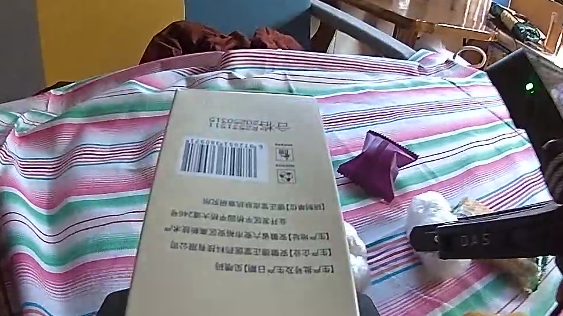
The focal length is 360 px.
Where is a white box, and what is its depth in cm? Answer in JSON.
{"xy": [244, 306], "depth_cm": 7.8}
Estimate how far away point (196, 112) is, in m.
0.121
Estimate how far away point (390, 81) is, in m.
0.509
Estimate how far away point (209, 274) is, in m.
0.083
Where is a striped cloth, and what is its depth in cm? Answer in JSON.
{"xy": [64, 162], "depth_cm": 30.9}
